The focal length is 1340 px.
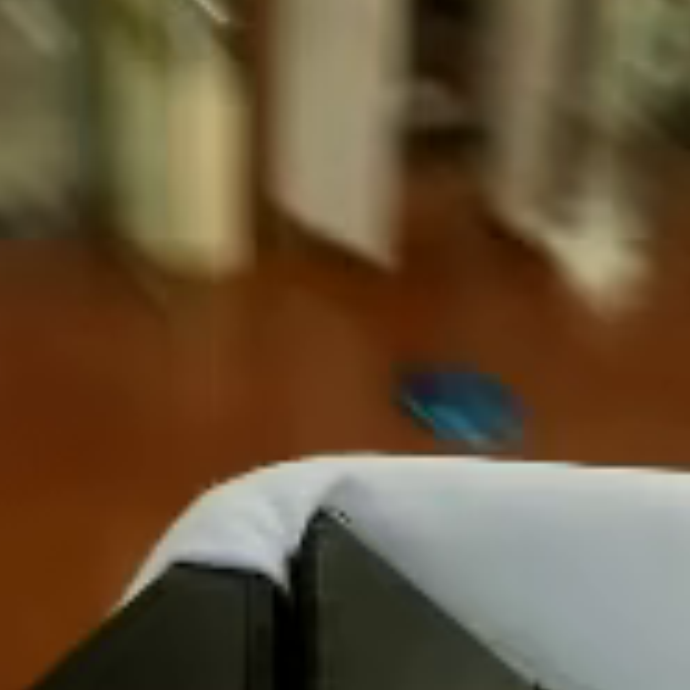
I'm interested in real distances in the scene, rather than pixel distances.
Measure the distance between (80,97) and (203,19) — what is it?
0.290 metres

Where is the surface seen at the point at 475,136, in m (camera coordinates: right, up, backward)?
(0.263, 0.421, -2.705)

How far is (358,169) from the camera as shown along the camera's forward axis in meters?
2.534

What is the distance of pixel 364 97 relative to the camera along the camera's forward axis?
2.456m

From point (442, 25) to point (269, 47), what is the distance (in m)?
0.339

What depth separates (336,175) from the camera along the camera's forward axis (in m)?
2.562

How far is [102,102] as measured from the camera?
8.193ft

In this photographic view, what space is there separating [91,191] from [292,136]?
1.335 feet

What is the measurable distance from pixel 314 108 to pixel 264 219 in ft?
0.860

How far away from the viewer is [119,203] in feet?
8.511

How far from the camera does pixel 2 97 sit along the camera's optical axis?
7.998 feet

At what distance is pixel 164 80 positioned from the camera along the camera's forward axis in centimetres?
242.6

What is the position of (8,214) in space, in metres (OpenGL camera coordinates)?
(-0.641, 0.250, -2.532)

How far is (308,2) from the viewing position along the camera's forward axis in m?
2.409

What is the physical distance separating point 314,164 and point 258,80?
0.623ft

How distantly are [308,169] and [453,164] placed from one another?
32.4 cm

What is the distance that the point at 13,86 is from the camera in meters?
2.438

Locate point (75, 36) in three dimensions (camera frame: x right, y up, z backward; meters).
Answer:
(-0.496, 0.568, -2.444)
